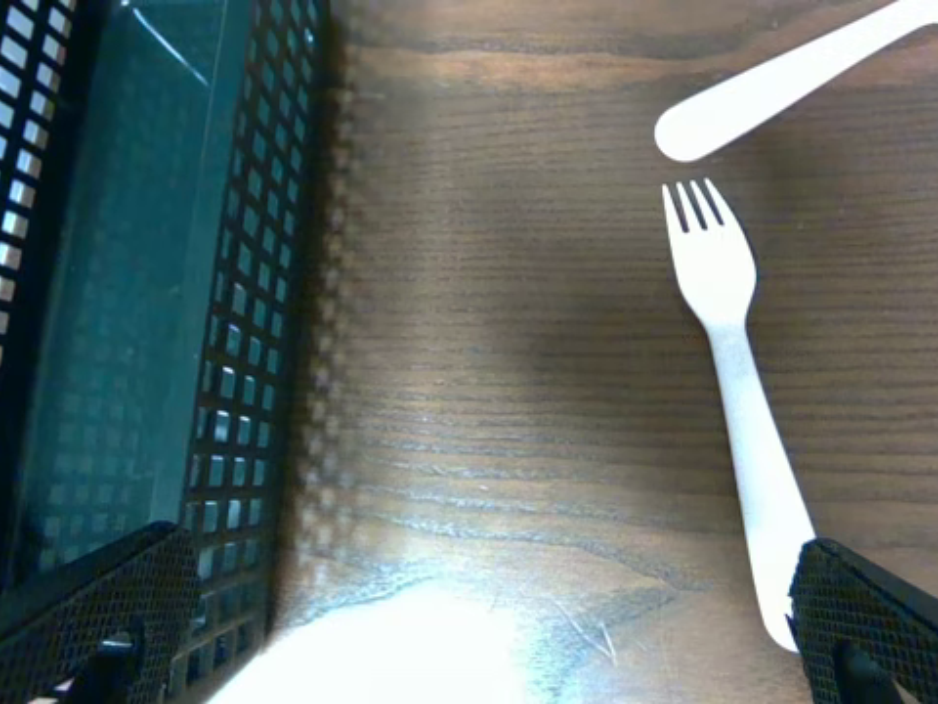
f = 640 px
Query: does the tool need to go right to center on the white spoon at (739,104)
Yes or no?
Result: Yes
Query: In the image from the wrist camera, what shift lines the gripper up on the white fork at (714,263)?
Result: Right: 3.0in, then up: 0.3in
Query: How far ahead along the tool axis is the white spoon at (739,104) from the TCP?
Result: 7.0in
Query: By how much should the gripper move forward to bring its tips level with the white fork at (714,263)?
Result: 5.3in
